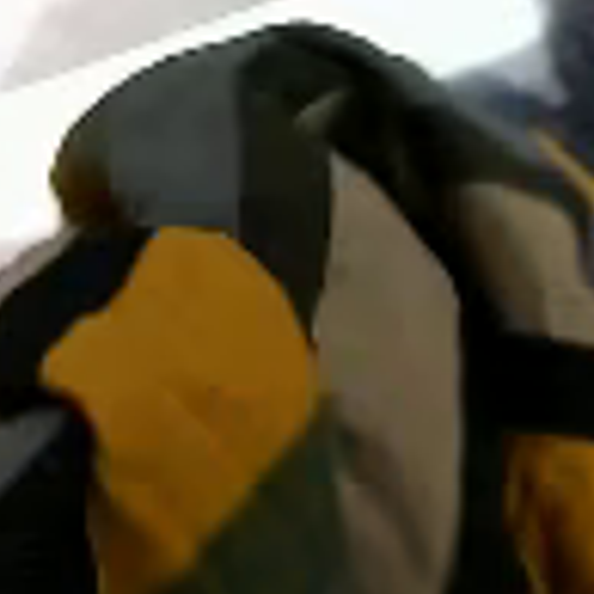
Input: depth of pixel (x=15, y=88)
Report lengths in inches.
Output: 20.1 inches.
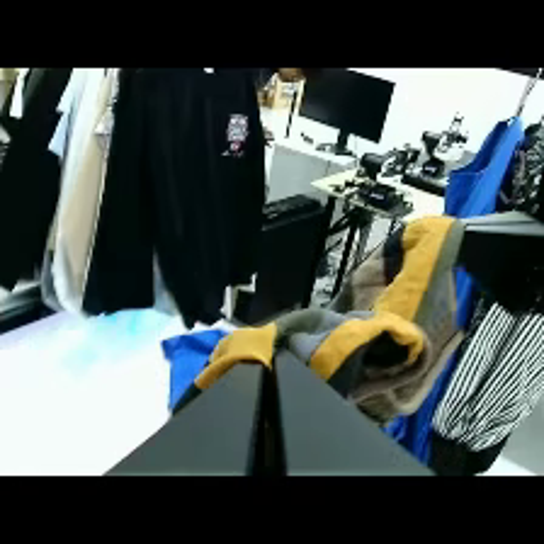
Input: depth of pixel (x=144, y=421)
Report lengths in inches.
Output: 41.6 inches.
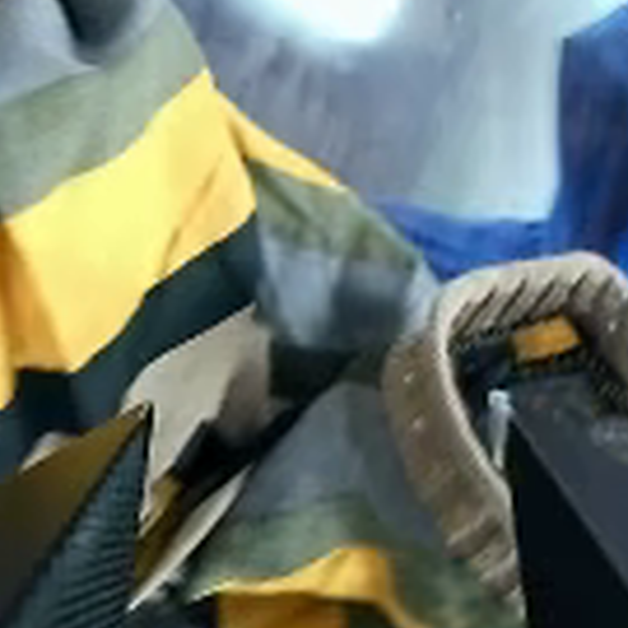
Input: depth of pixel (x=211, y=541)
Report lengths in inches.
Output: 8.9 inches.
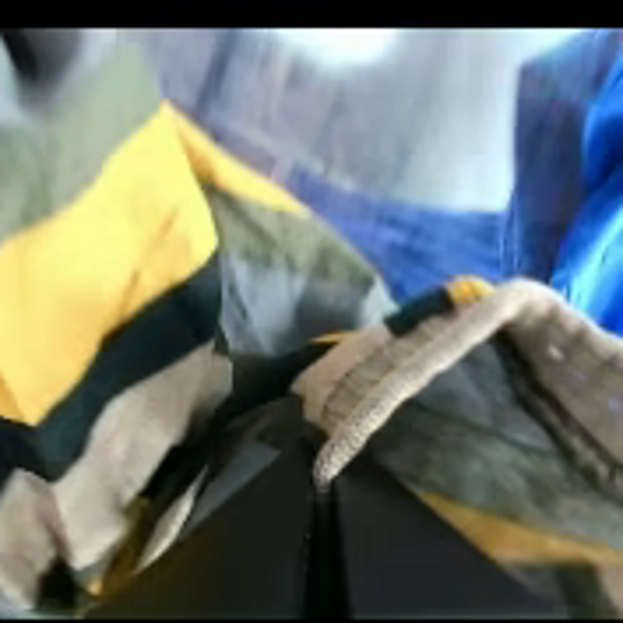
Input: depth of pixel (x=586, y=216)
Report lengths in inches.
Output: 22.4 inches.
